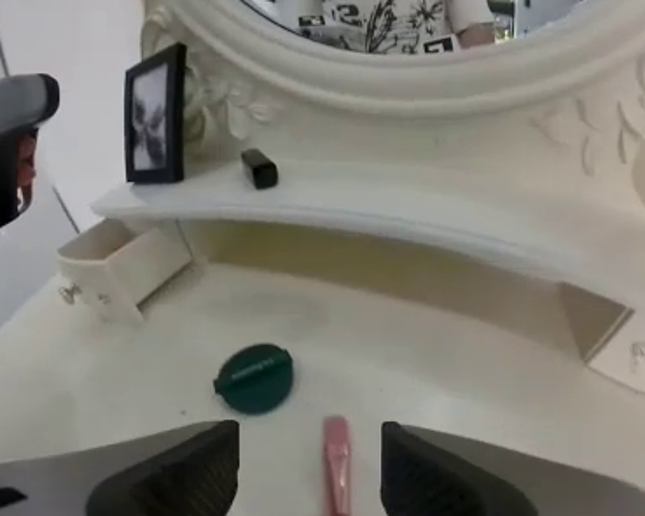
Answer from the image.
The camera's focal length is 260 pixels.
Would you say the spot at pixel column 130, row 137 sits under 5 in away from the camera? Nope.
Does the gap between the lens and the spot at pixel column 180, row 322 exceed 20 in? Nope.
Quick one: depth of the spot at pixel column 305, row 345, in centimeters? Approximately 20.1 cm.
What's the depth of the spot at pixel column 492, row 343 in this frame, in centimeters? Approximately 18.7 cm.
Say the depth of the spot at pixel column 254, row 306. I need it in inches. Approximately 9.4 in.
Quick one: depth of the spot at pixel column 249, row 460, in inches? Approximately 5.1 in.
